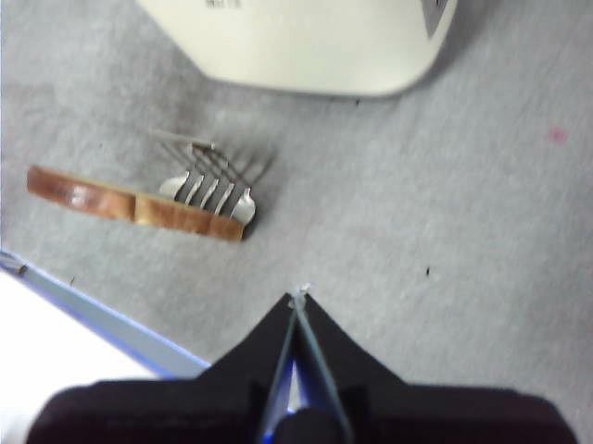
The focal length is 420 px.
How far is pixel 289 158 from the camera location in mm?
379

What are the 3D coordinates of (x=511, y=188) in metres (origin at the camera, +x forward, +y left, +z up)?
(0.298, -0.148, 0.023)

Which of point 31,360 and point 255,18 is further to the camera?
point 31,360

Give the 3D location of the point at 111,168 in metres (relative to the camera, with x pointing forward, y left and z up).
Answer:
(0.464, 0.213, 0.057)

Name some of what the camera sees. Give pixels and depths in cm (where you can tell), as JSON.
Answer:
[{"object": "toaster", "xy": [306, 42], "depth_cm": 30.2}, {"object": "small dark logo", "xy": [223, 5]}]

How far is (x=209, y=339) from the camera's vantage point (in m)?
0.349

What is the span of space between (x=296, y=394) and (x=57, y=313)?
0.921 feet

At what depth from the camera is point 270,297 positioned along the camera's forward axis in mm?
341

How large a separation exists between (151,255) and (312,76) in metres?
0.224

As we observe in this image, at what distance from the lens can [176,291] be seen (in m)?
0.378

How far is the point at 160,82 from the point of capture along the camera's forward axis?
1.579ft

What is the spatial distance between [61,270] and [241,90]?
26.7 centimetres

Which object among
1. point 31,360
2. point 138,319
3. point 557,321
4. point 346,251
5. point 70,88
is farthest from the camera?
point 70,88

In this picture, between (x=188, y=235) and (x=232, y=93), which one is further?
(x=232, y=93)

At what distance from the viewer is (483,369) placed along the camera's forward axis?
26.8cm

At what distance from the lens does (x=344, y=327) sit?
1.018 ft

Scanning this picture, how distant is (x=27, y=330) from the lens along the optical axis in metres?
0.433

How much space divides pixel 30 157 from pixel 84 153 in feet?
0.320
